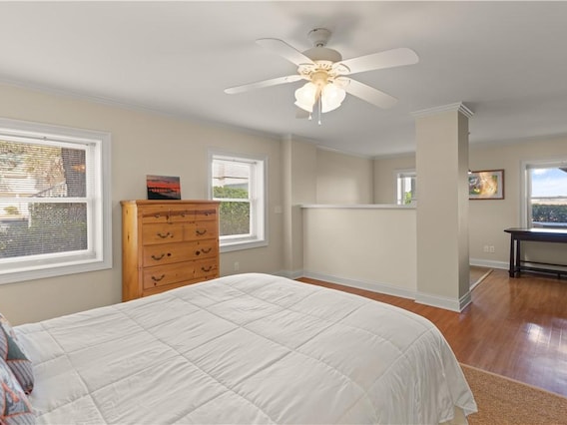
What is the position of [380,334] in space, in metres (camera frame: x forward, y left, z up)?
(1.34, -0.44, -0.55)

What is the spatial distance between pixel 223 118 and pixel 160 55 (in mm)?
1659

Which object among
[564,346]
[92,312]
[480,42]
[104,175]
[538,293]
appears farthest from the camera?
[538,293]

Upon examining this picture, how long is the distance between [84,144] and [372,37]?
2.98 m

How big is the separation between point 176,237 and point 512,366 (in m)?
3.24

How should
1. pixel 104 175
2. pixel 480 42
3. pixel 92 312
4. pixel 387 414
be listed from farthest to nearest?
pixel 104 175 > pixel 480 42 > pixel 92 312 > pixel 387 414

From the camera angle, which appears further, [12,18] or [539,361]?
[539,361]

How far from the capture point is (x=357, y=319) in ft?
4.87

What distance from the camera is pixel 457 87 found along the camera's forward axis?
2856 millimetres

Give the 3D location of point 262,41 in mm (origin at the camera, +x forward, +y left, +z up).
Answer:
(1520, 105, 855)

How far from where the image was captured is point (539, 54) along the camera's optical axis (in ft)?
7.20

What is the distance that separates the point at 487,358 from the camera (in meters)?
2.42

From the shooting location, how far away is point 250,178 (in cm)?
483

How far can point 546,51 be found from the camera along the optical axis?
215 centimetres

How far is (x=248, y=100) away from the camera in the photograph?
328 cm

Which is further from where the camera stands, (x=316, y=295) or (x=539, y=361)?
(x=539, y=361)

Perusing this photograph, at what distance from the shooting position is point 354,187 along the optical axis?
6.88 meters

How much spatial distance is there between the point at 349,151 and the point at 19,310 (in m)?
5.73

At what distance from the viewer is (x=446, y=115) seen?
11.2ft

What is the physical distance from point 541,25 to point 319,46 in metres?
1.38

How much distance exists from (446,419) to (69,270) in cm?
336

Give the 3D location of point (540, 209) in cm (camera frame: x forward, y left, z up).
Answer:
(521, -457, 6)

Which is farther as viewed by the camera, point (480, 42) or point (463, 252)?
point (463, 252)
